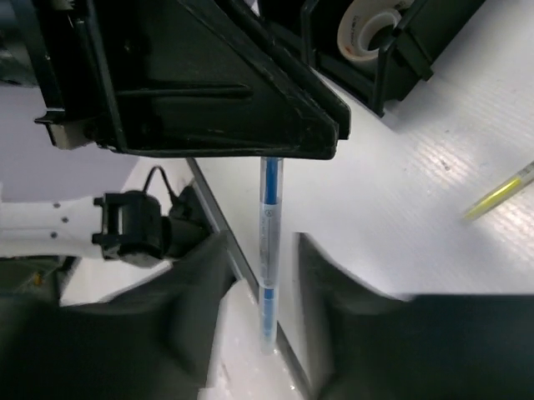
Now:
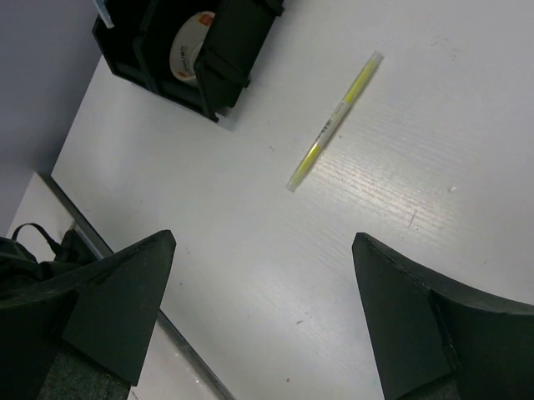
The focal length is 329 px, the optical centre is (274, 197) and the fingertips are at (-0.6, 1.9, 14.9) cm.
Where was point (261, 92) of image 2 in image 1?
[444, 88]
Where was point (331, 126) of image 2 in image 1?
out of view
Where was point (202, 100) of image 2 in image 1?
[373, 89]
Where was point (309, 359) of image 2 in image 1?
out of view
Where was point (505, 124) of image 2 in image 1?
out of view
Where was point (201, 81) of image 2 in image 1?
[382, 67]
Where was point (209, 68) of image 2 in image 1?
[396, 53]
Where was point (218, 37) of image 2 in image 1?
[421, 17]
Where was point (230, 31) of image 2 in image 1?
[436, 8]
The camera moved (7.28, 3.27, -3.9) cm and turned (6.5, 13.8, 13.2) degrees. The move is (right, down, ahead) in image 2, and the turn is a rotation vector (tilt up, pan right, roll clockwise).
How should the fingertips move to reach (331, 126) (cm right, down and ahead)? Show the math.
Match in image 1: out of view, so can't triangulate
Depth ~ 31.4 cm
Right of the camera = (x - centre x) * depth / focal length = (331 - 274) * 31.4 / 329 = 5.4 cm
Down from the camera = (y - centre y) * depth / focal length = (126 - 197) * 31.4 / 329 = -6.8 cm
Offset = (right, down, depth) - fingertips = (5.4, -6.8, 31.4) - (-0.6, 1.9, 14.9) = (6.0, -8.7, 16.5) cm
Between the fingers? no
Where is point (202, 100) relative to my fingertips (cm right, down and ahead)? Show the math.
Match in image 1: (373, 89)
Lens distortion: small
Corrected for the turn = (373, 89) rotated by (-6.5, -13.8, -13.2) degrees = (269, 122)
Disparity in x = 269 - 202 = 67 px
Pixels from centre = 269 - 274 = -5 px
Depth = (focal length * move right - pixels from centre * move ahead) / disparity = (329 * 7.28 - (-5) * (-3.9)) / 67 = (2395.12 - 19.5) / 67 = 2375.62 / 67 = 35.5 cm
Right of the camera = (x - centre x) * depth / focal length = (202 - 274) * 35.5 / 329 = -7.8 cm
Down from the camera = (y - centre y) * depth / focal length = (100 - 197) * 35.5 / 329 = -10.5 cm
Offset = (right, down, depth) - fingertips = (-7.8, -10.5, 35.5) - (-0.6, 1.9, 14.9) = (-7.2, -12.4, 20.6) cm
Between the fingers? no
